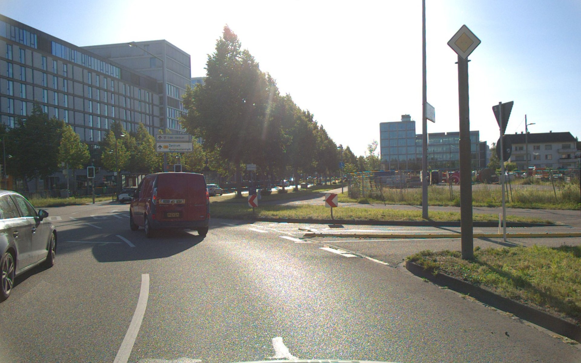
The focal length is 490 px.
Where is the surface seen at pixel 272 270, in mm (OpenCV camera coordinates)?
(-387, 1517, 8437)

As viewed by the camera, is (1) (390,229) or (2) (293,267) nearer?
(2) (293,267)

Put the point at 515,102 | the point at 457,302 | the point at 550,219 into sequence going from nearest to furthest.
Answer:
the point at 457,302, the point at 515,102, the point at 550,219

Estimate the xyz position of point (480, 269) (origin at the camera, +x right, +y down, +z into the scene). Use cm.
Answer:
(280, 131, 742)

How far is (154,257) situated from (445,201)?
67.1 ft

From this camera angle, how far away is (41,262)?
312 inches

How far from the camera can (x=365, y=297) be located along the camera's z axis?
662 cm

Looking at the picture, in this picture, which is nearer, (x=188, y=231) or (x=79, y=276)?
(x=79, y=276)

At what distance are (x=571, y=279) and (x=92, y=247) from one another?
9988 mm

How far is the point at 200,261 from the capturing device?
31.1 feet

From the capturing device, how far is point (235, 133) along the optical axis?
4080 cm

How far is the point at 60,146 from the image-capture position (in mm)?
70508

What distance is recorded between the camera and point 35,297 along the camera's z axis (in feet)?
21.7

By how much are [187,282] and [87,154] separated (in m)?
57.6

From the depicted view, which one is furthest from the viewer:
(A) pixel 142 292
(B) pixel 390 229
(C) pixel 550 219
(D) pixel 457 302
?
(C) pixel 550 219

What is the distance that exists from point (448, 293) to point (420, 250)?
3.91m

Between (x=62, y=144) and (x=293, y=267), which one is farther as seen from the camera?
(x=62, y=144)

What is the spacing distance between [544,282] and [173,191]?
9.36 m

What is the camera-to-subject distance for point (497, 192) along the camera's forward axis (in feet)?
90.1

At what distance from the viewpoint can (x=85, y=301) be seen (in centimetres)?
641

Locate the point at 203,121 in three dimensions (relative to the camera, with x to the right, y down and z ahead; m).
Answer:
(-7.59, -4.50, 40.44)

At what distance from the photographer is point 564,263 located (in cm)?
749

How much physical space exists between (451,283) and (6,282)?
241 inches
